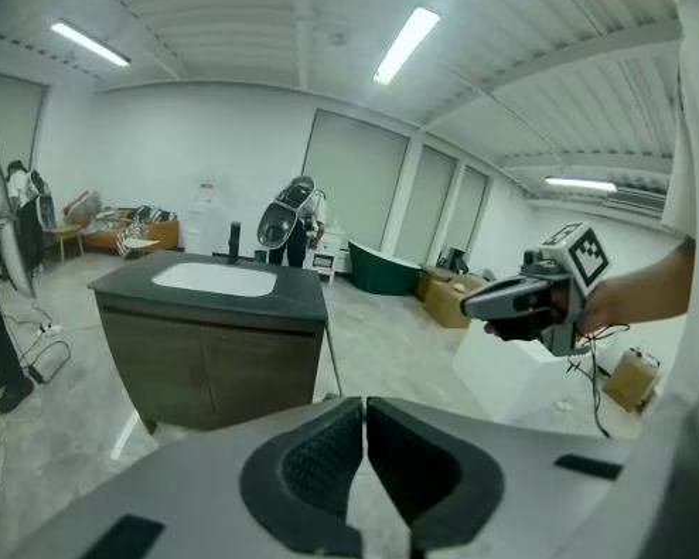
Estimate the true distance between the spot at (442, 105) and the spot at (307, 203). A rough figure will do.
2.4 metres
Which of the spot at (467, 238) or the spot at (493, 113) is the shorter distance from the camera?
the spot at (493, 113)
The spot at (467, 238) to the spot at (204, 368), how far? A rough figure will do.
4.7 metres
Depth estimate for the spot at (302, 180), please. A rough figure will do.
2.0 metres
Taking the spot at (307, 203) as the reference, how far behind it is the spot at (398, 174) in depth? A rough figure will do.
1.4 metres
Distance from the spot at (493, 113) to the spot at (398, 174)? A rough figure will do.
1.7 metres
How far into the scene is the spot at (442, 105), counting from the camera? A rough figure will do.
2.4 metres
